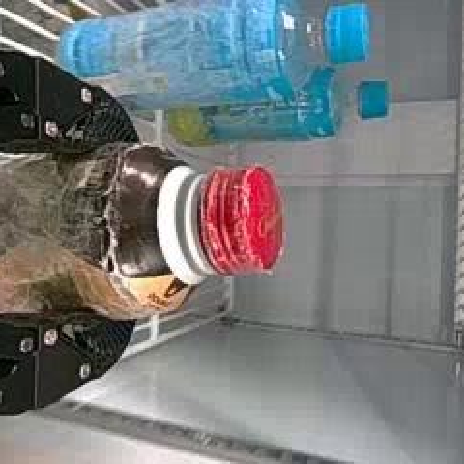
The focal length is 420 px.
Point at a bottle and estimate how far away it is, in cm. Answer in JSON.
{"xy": [93, 232], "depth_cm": 12.2}
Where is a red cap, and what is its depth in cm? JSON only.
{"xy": [242, 205], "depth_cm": 11.5}
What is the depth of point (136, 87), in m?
0.271
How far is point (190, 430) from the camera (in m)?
0.243
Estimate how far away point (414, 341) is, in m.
0.461
